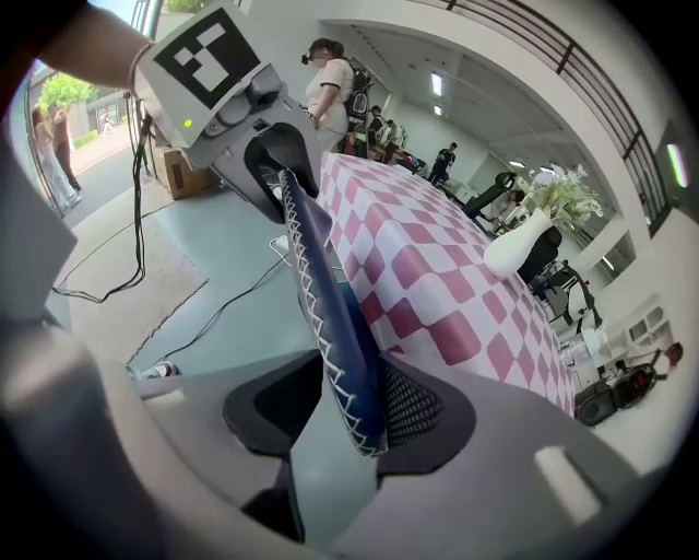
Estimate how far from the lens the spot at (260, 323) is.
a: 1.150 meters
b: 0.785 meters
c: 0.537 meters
b

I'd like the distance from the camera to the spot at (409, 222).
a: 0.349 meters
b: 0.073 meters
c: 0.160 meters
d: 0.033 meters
a

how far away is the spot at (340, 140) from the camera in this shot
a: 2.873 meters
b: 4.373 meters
a

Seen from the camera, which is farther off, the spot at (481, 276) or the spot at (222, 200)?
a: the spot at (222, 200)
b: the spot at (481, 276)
a

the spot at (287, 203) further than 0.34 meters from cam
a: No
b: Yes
a

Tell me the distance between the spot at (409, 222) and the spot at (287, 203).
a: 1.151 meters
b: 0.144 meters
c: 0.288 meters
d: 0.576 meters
c

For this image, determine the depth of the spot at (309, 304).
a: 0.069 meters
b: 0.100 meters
b

